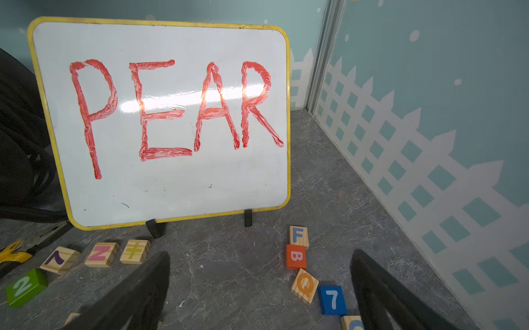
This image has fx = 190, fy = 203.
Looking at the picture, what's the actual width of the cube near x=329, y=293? 3.5 cm.
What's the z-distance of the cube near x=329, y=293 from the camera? 25.7 cm.
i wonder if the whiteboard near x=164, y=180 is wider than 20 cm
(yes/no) Yes.
